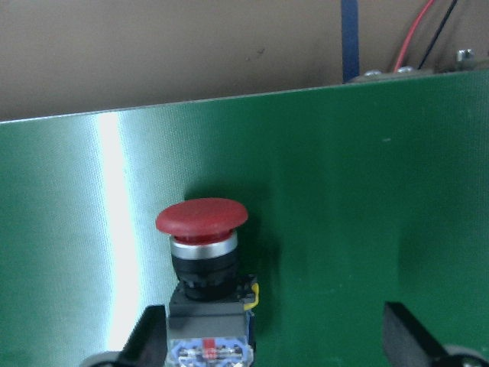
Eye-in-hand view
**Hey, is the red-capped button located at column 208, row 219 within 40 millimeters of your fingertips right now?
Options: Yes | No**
No

